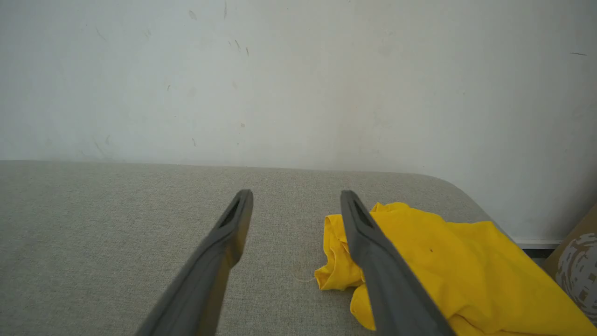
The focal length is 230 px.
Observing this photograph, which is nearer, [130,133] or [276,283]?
[276,283]

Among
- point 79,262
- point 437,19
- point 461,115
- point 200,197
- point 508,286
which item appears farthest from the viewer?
point 461,115

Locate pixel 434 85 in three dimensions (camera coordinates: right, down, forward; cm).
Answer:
(27.9, -16.5, 46.0)

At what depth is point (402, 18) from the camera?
40.9 cm

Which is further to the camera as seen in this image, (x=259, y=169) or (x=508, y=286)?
(x=259, y=169)

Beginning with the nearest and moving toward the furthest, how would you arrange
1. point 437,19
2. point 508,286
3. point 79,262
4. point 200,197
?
point 508,286
point 79,262
point 200,197
point 437,19

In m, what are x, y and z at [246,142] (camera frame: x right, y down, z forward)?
(-0.120, -0.057, 0.545)

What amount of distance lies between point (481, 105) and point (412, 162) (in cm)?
18.0

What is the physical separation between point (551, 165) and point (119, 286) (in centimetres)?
85.1

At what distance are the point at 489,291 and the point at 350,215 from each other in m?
0.187

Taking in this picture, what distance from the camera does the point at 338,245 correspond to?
23.2 cm

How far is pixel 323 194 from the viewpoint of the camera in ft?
1.164

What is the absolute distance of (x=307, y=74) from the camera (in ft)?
1.521

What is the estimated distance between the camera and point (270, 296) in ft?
0.682

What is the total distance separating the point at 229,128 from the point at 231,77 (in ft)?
0.366

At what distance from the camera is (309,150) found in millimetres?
547

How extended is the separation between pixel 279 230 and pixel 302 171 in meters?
0.171

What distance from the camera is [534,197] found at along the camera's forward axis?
57.1 centimetres

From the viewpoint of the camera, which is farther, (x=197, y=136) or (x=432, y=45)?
(x=197, y=136)

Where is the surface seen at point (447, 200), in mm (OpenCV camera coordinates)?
(247, 57, 371)

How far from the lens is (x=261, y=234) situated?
0.892 feet

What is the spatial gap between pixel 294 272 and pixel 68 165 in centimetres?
50.5

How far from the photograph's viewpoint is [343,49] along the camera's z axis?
0.438 meters
